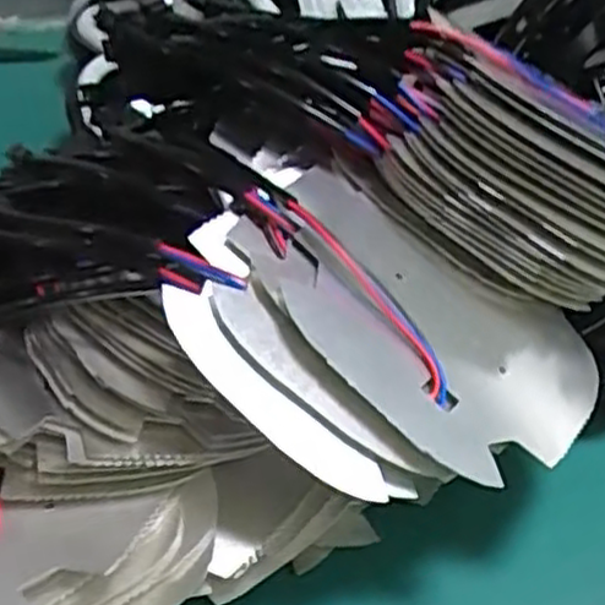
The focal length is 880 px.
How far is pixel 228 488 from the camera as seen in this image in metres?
0.321

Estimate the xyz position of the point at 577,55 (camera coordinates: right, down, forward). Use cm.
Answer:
(14.3, -12.7, 45.9)

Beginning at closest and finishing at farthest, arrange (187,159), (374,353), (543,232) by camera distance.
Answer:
(374,353) < (543,232) < (187,159)

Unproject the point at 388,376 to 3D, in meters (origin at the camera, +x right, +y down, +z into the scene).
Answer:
(0.029, 0.025, 0.291)

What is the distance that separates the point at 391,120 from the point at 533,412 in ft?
0.394

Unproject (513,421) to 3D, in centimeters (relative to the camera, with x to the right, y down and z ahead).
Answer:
(7.4, 4.2, 30.1)

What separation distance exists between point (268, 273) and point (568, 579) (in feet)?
0.532

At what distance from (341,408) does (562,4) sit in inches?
10.18

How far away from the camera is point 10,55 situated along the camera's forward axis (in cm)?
73.9

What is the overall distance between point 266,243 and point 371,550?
123 millimetres

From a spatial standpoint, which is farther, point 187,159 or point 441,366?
point 187,159

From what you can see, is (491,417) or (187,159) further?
(187,159)

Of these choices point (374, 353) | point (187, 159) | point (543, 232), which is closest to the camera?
point (374, 353)

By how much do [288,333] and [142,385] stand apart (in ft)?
0.184

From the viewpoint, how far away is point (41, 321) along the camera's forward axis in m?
0.356

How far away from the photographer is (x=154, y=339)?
1.061 feet

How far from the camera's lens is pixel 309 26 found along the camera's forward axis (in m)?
0.356

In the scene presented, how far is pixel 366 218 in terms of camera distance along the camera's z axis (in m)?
0.341

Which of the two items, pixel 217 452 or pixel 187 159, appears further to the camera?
pixel 187 159

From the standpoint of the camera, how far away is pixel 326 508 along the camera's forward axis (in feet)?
1.028

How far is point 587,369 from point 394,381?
0.094 m

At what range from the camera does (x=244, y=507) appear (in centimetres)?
32.1

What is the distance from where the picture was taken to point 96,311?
33.5 centimetres
